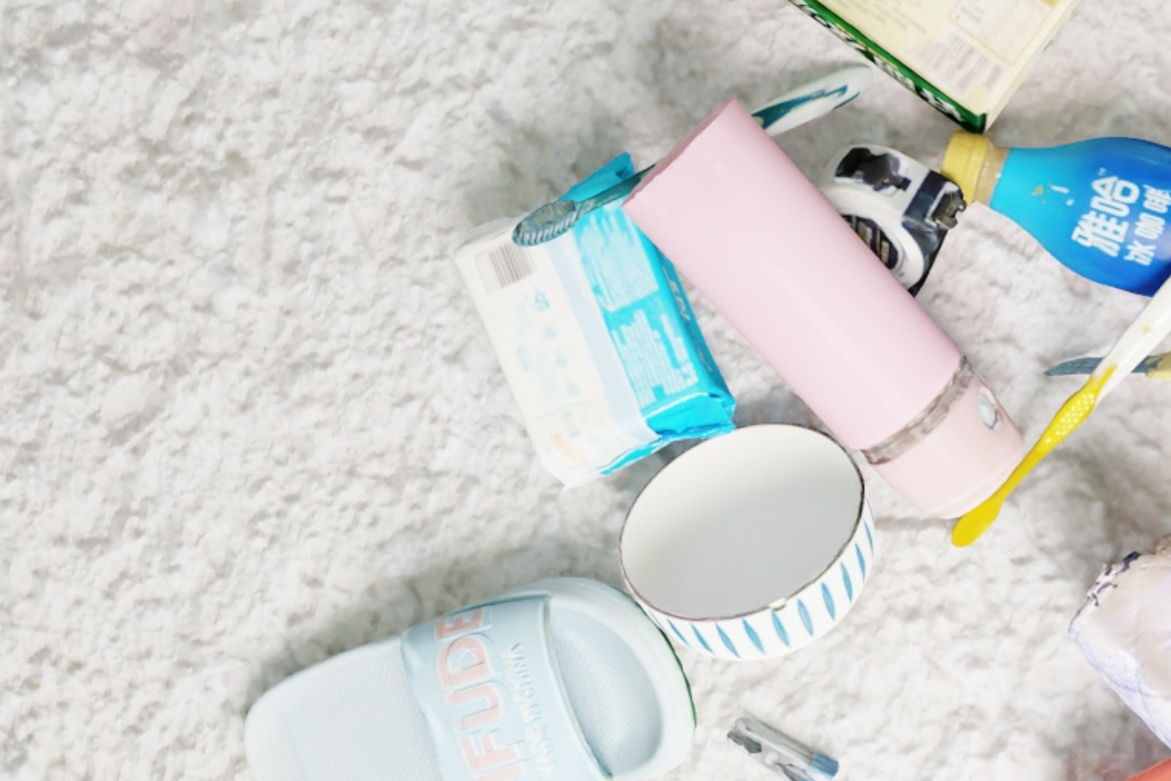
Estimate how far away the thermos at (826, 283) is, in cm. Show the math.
Edges: (674, 148), (990, 495)
Real size across the view ≈ 20.4 cm
Apparent size = √((990 - 674)² + (495 - 148)²) = 469 px
Focal length ≈ 1410 px
Depth = focal length · real size / apparent size = 1410 · 20.4 / 469 = 61.3 cm
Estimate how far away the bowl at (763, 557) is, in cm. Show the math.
Edges: (619, 544), (876, 544)
Real size across the view ≈ 11.8 cm
Apparent size = 876 - 619 = 257 px
Depth = focal length · real size / apparent size = 1410 · 11.8 / 257 = 64.7 cm
